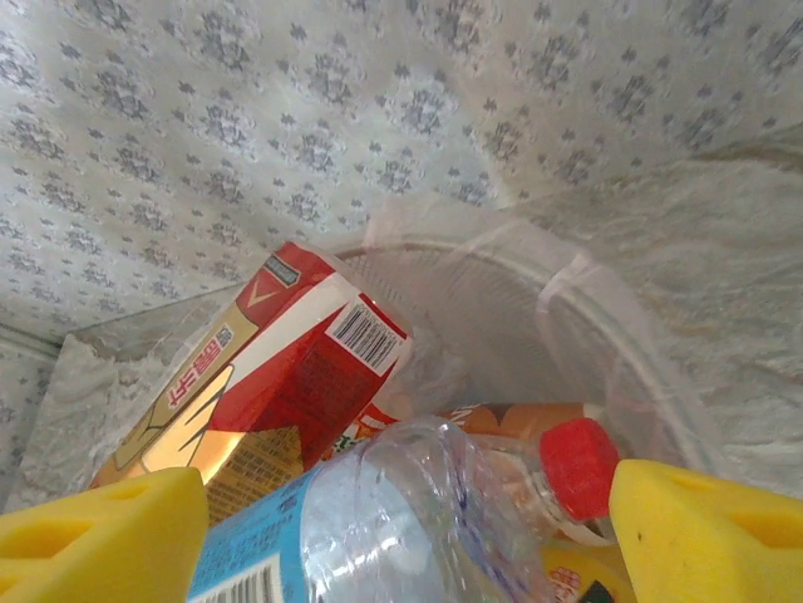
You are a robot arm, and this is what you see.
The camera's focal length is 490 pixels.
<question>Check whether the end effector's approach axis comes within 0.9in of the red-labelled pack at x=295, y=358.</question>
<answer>No</answer>
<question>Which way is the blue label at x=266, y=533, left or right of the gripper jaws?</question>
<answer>Left</answer>
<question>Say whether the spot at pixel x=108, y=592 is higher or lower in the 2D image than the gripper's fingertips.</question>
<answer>Lower</answer>
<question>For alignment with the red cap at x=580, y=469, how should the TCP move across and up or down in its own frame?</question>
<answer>Right by 5.8cm, then down by 4.7cm</answer>
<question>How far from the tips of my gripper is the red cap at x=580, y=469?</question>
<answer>9.2cm</answer>
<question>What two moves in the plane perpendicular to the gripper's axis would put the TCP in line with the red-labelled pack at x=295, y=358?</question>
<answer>Left by 4.1cm, then down by 2.6cm</answer>
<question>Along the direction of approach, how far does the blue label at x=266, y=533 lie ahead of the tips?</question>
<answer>1.7cm</answer>
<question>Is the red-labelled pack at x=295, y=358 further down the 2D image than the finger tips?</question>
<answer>No</answer>
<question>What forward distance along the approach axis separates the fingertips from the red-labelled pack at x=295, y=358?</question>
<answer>8.8cm</answer>
